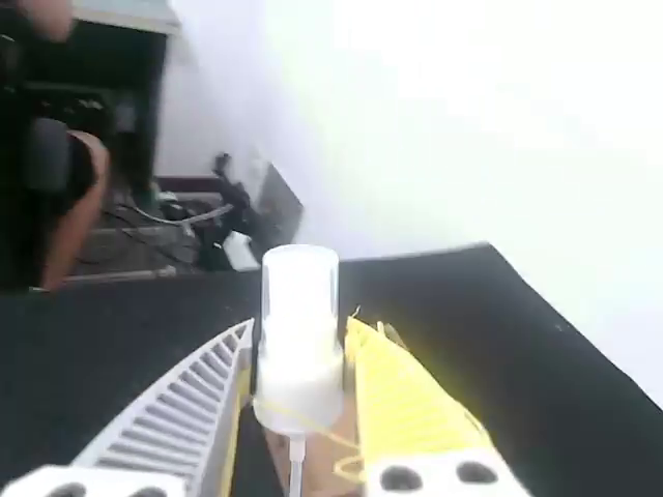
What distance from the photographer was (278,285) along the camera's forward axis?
0.405 feet

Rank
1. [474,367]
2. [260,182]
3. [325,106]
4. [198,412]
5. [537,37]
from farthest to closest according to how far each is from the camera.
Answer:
[260,182], [325,106], [537,37], [474,367], [198,412]

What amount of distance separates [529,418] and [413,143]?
589mm

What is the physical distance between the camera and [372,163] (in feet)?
3.573

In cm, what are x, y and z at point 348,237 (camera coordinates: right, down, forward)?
(7.7, -0.9, 121.1)

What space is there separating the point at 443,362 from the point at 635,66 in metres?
0.446

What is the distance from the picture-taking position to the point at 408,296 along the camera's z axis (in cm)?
63.8

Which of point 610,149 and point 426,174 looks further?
point 426,174

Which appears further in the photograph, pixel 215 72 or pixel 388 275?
pixel 215 72

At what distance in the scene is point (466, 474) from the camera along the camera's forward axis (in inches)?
2.95

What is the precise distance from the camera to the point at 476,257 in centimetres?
76.7

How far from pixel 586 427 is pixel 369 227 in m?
0.660

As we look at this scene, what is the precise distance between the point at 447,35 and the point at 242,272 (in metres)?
0.601

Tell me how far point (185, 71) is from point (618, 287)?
167.2 centimetres

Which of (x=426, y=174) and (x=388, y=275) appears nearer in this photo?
(x=388, y=275)

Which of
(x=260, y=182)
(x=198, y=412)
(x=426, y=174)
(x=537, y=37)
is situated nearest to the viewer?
(x=198, y=412)

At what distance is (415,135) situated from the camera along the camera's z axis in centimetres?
95.2

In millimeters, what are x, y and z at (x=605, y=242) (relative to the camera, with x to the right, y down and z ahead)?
(394, 2, 651)

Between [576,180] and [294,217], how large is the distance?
91.3 cm

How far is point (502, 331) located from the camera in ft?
2.084

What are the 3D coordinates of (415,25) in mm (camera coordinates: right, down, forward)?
(191, -424, 930)

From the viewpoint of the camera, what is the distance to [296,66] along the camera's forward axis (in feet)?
4.461

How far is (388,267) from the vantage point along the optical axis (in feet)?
2.227
